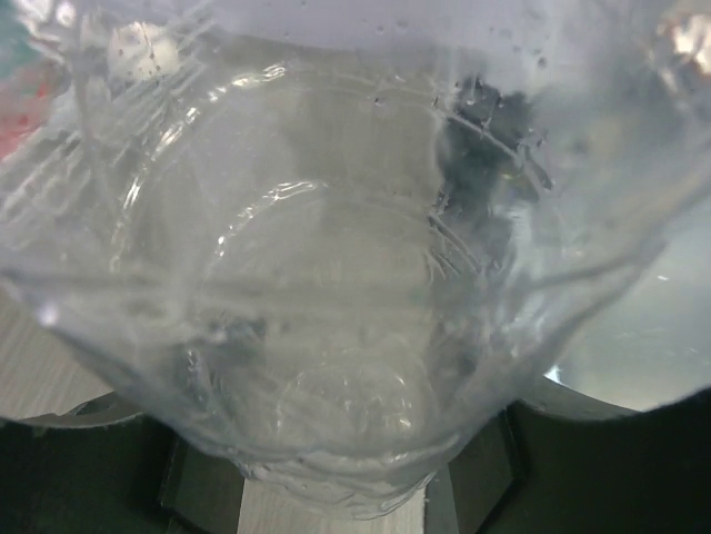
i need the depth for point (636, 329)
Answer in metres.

Roughly 0.459 metres.

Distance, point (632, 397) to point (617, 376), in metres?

Roughly 0.023 metres.

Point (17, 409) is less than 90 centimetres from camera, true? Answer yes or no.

Yes.

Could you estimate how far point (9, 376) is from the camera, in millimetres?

Roughly 368 millimetres.

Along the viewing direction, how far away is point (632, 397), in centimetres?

Roughly 41.7 centimetres.

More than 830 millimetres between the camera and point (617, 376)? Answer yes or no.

No.

